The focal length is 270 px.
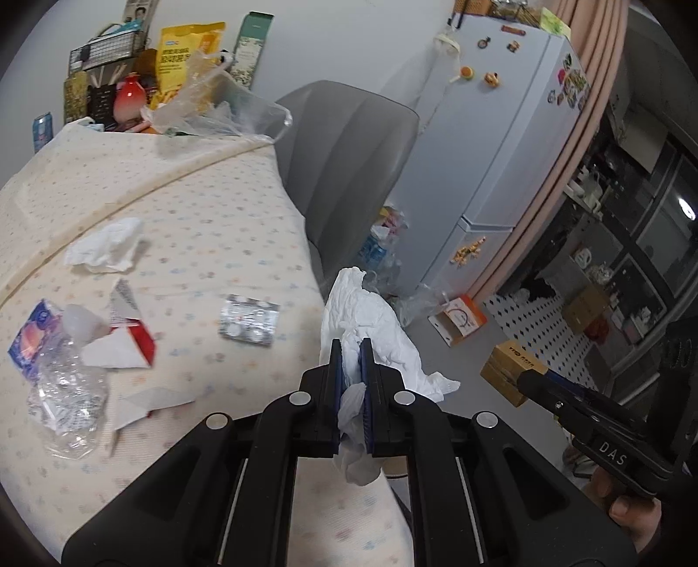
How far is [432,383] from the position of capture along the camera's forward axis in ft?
0.419

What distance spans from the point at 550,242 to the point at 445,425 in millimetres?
1879

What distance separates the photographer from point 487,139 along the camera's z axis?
768 mm

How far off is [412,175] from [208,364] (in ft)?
3.786

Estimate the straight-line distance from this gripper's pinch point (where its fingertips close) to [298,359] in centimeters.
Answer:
8.5

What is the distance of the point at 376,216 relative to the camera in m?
0.600

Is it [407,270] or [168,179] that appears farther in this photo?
[407,270]

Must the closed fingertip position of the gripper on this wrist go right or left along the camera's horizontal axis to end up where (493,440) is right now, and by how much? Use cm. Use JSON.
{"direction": "right", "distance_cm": 3.9}

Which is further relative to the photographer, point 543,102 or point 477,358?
point 477,358

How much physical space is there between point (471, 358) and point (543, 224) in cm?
77.0

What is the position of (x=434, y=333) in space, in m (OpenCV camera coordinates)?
(0.433, 0.273, 1.290)

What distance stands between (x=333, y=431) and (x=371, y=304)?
7.9 cm

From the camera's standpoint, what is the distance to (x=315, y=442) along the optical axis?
6.4 cm

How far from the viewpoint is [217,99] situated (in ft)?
1.421

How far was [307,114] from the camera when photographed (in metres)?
0.674

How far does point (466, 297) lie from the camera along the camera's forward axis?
140.1 cm

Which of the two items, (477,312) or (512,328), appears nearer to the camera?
(477,312)

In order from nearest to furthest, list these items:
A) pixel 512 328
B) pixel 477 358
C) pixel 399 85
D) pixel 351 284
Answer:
1. pixel 351 284
2. pixel 399 85
3. pixel 477 358
4. pixel 512 328

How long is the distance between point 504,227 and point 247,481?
130.2 centimetres

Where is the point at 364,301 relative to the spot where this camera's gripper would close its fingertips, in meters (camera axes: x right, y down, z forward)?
(0.008, -0.023, 0.008)

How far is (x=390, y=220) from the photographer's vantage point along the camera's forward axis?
4.015 feet

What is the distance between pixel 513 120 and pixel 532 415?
141.8 cm

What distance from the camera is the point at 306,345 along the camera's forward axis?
21.2 cm

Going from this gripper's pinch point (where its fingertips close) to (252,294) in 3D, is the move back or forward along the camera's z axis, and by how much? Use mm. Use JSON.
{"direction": "forward", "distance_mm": 99}

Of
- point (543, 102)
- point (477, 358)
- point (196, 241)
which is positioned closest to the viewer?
point (196, 241)

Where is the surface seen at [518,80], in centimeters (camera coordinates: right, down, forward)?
(57.8, -68.2, 58.4)

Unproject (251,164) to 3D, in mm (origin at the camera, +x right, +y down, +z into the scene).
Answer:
(-167, -197, 409)
